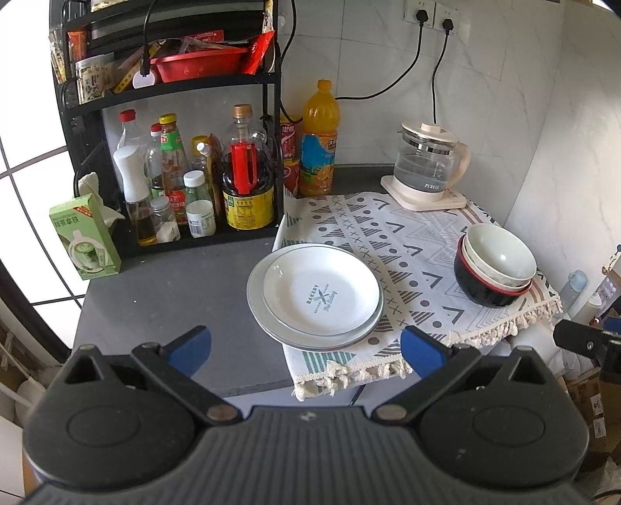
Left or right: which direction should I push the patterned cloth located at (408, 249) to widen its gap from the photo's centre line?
right
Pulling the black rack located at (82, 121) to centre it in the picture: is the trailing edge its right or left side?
left
